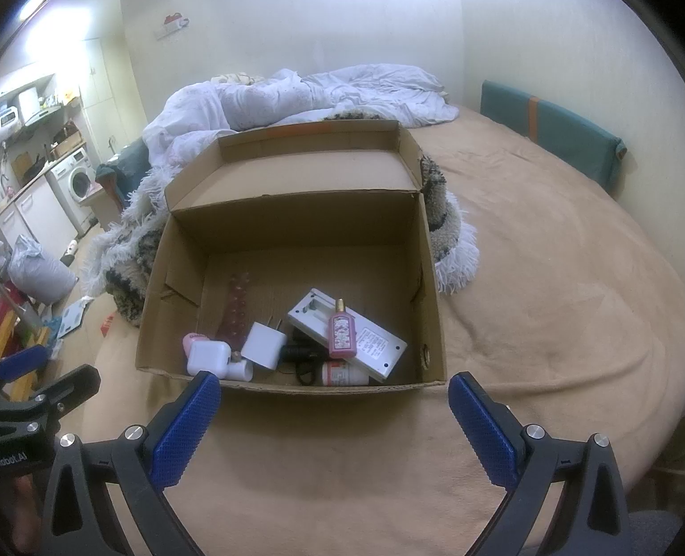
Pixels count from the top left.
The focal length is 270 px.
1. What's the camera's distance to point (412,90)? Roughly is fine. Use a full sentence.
Point (412,90) is at a depth of 118 cm.
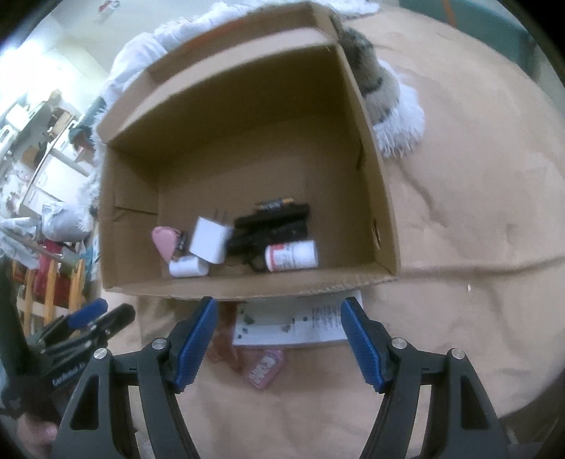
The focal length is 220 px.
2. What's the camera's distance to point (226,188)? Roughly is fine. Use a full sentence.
Point (226,188) is at a depth of 25 cm.
